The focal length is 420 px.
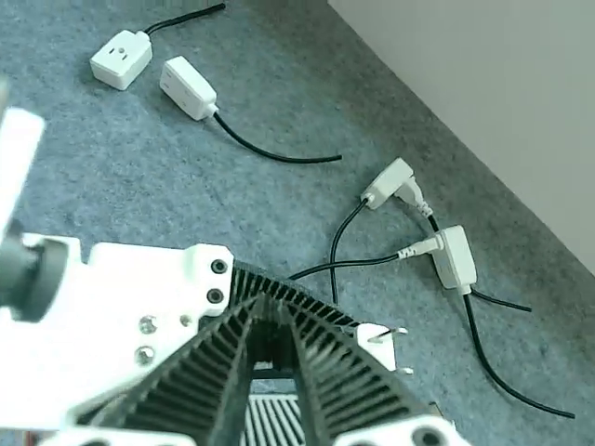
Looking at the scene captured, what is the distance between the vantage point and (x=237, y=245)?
30.5 centimetres

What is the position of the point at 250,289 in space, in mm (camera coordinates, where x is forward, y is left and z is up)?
(144, 20, -23)

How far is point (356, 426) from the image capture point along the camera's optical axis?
7.6 centimetres

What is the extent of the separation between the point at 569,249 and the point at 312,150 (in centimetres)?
27.4

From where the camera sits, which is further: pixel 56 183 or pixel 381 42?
pixel 381 42

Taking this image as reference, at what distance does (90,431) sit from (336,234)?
0.896 feet

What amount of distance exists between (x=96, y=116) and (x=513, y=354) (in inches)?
14.77

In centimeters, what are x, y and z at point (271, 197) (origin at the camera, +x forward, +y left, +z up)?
(33.6, 3.0, 2.1)

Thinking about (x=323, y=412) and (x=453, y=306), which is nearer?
(x=323, y=412)

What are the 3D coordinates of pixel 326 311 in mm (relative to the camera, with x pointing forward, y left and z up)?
(151, -6, -32)

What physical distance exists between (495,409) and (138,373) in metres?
0.29

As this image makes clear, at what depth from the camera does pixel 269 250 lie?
0.31 m

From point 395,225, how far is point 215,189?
0.16m

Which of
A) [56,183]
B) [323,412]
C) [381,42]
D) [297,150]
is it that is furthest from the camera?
[381,42]

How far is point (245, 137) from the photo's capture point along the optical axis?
35.7 centimetres

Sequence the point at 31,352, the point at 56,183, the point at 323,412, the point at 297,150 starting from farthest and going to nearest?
1. the point at 297,150
2. the point at 56,183
3. the point at 31,352
4. the point at 323,412

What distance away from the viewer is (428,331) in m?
0.33

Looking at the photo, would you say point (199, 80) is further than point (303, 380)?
Yes

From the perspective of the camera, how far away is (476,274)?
1.211ft

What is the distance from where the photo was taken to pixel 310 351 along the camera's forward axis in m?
0.10

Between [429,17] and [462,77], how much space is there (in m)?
0.07

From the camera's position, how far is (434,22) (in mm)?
435

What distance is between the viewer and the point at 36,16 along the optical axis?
1.115ft
